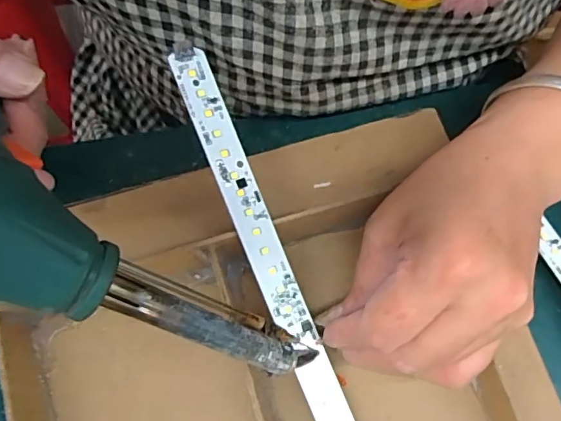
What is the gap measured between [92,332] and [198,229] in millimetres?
77

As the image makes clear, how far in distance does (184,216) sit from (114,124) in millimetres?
196

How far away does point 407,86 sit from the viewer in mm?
295

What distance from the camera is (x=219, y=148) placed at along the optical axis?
0.247 meters

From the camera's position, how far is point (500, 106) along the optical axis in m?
0.230

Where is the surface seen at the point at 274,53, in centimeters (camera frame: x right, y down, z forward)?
(-0.2, -7.4, 25.2)

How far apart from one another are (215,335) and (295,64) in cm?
14.0

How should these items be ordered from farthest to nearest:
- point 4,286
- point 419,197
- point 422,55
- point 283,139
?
point 283,139, point 422,55, point 419,197, point 4,286

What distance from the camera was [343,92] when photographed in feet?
0.939

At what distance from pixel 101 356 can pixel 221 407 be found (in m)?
0.068

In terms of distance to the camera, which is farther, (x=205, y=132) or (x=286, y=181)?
(x=286, y=181)

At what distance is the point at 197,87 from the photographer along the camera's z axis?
0.818 ft

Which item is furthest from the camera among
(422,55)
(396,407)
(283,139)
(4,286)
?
(283,139)

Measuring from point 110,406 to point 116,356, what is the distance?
0.99 inches

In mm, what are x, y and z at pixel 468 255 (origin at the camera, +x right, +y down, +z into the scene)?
(67, 16, 172)

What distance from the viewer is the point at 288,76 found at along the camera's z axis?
0.261m

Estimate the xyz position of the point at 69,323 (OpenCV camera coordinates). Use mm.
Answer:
(-109, 61, 269)

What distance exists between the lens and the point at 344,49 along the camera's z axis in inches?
9.94

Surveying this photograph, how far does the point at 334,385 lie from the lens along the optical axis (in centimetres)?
23.4

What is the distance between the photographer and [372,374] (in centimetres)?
24.8

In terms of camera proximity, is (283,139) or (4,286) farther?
(283,139)

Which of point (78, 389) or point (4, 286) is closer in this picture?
point (4, 286)

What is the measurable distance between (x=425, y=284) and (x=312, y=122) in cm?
15.8
